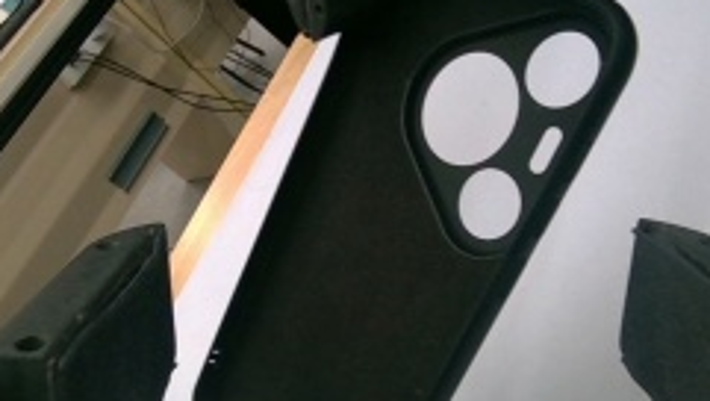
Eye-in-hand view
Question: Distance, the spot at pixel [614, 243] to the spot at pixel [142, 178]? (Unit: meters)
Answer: About 1.470 m.

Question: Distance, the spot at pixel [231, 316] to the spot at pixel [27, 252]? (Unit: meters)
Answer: About 1.367 m.

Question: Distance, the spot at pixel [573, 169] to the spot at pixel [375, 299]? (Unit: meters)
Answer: About 0.060 m.

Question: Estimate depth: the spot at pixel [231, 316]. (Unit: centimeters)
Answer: The depth is 20.0 cm.

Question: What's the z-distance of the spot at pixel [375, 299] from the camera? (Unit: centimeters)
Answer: 17.0 cm from the camera.

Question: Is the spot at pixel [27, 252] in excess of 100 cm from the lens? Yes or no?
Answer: yes

